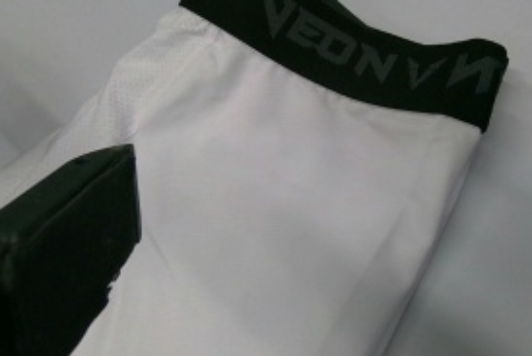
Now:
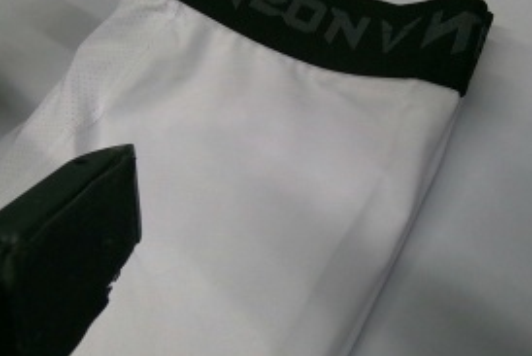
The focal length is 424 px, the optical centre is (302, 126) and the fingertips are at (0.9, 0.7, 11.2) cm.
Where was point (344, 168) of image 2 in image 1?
[370, 194]
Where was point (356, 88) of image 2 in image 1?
[384, 119]
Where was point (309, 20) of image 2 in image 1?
[341, 53]
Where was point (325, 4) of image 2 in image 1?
[355, 40]
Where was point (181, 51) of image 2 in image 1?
[218, 74]
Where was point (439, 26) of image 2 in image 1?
[464, 67]
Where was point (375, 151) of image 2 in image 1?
[401, 180]
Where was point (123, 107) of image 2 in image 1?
[158, 124]
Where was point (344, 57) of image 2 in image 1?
[373, 90]
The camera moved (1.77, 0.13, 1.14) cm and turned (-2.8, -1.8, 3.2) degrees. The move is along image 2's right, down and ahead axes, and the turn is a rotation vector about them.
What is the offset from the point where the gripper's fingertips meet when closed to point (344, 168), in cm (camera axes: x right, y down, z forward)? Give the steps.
In image 1: (370, 194)
Lens distortion: small
Corrected for the turn = (370, 194) rotated by (2.8, 1.8, -3.2) degrees = (386, 169)
Disparity in x = 386 - 344 = 42 px
Pixels from centre = 386 - 302 = 84 px
Depth = (focal length * move right - pixels from centre * move ahead) / disparity = (424 * 1.77 - 84 * 1.14) / 42 = (750.48 - 95.76) / 42 = 654.72 / 42 = 15.6 cm
Right of the camera = (x - centre x) * depth / focal length = (344 - 302) * 15.6 / 424 = 1.5 cm
Down from the camera = (y - centre y) * depth / focal length = (168 - 126) * 15.6 / 424 = 1.5 cm
From the fingertips = (right, down, depth) - fingertips = (1.5, 1.5, 15.6) - (0.9, 0.7, 11.2) = (0.6, 0.8, 4.4) cm
If I closed now, would that point be between the fingertips? no
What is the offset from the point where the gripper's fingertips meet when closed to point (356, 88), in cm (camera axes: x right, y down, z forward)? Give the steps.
In image 1: (384, 119)
Lens distortion: small
Corrected for the turn = (384, 119) rotated by (2.8, 1.8, -3.2) degrees = (397, 93)
Disparity in x = 397 - 356 = 41 px
Pixels from centre = 397 - 302 = 95 px
Depth = (focal length * move right - pixels from centre * move ahead) / disparity = (424 * 1.77 - 95 * 1.14) / 41 = (750.48 - 108.3) / 41 = 642.18 / 41 = 15.7 cm
Right of the camera = (x - centre x) * depth / focal length = (356 - 302) * 15.7 / 424 = 2.0 cm
Down from the camera = (y - centre y) * depth / focal length = (88 - 126) * 15.7 / 424 = -1.4 cm
From the fingertips = (right, down, depth) - fingertips = (2.0, -1.4, 15.7) - (0.9, 0.7, 11.2) = (1.1, -2.1, 4.5) cm
If I closed now, would that point be between the fingertips? no
